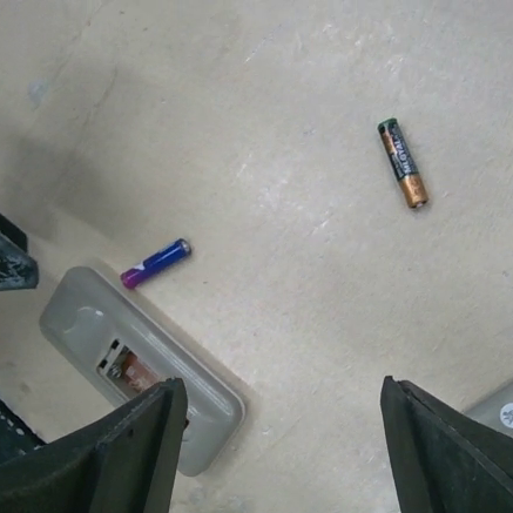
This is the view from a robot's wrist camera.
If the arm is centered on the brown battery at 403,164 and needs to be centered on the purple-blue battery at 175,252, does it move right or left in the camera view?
left
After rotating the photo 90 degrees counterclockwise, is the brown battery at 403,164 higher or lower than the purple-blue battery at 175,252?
higher
